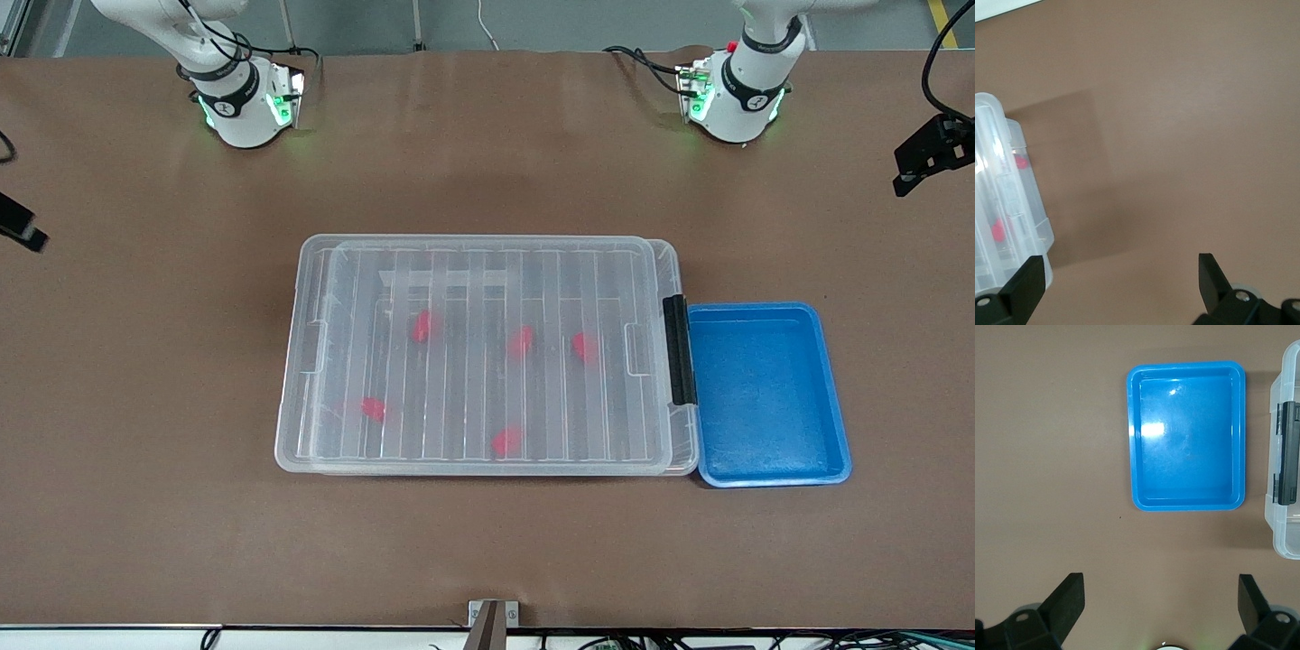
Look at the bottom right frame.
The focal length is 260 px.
### Is the tray near (1136, 434)'s width under 400 millimeters? (yes/no)
Yes

### Tell me the distance from the camera to the tray near (1136, 434). Give it in mm. Leave out the unit.
609

